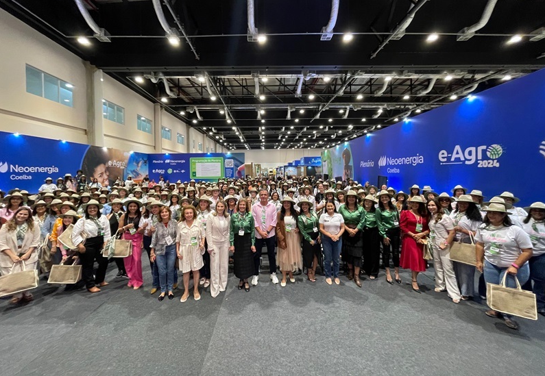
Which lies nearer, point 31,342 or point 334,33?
point 31,342

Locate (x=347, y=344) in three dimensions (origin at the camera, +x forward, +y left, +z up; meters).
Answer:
(2.55, -0.88, -1.84)

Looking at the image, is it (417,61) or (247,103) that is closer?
(417,61)

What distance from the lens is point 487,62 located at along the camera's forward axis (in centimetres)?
724

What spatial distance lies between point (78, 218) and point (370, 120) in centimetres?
1954

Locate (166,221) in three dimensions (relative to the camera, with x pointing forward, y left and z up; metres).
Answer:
(3.53, 1.74, -0.55)

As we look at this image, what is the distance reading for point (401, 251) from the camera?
3.92 meters

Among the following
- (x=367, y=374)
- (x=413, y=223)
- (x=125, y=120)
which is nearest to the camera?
(x=367, y=374)

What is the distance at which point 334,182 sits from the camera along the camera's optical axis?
12.0 meters

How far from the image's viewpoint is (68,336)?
2.73m

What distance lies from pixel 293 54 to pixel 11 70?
8.73 meters

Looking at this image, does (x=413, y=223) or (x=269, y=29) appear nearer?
(x=413, y=223)

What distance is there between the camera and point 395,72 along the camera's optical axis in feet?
28.1

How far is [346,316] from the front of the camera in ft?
10.1

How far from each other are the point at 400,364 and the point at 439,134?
622cm

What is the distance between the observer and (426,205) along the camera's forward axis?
377 centimetres

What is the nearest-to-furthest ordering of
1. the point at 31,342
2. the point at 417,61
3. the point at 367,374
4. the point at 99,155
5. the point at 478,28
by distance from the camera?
the point at 367,374
the point at 31,342
the point at 478,28
the point at 417,61
the point at 99,155

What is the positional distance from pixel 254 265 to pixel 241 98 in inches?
477

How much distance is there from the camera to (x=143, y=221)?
12.8ft

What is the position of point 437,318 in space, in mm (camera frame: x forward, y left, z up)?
(2986, -2273, -1810)

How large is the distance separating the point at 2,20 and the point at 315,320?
11.4 meters

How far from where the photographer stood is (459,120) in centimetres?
556

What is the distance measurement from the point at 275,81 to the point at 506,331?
1250 centimetres
